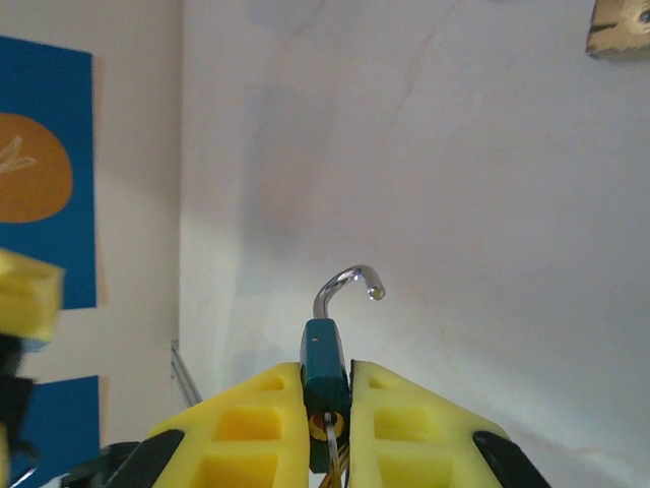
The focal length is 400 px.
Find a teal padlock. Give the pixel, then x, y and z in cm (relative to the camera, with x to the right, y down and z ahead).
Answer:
(325, 368), at (0.1, 2.5, 8.2)

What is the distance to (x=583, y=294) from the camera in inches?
4.75

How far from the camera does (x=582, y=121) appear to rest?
0.395ft

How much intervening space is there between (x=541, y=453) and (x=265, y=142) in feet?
0.94

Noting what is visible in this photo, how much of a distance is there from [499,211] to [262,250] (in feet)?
0.78

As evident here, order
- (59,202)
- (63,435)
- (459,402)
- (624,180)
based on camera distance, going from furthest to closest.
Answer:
(63,435) → (59,202) → (459,402) → (624,180)

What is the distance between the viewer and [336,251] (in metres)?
0.24

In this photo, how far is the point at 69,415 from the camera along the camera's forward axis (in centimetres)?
68.2

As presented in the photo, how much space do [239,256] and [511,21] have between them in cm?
31.7

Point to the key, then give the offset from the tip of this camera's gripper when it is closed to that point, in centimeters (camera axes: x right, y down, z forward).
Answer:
(327,431), offset (0.0, 0.4, -1.5)

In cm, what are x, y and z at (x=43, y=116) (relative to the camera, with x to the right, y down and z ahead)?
(-42.5, -19.4, 59.9)

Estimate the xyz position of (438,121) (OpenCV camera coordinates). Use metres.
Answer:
(0.049, -0.053, 0.171)

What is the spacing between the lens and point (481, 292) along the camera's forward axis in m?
0.15

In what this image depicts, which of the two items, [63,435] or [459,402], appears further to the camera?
[63,435]

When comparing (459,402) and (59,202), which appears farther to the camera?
(59,202)

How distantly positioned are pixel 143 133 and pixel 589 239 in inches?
27.09

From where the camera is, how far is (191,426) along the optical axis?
0.07 m

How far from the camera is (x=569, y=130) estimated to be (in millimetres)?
124

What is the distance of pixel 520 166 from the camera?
0.14m
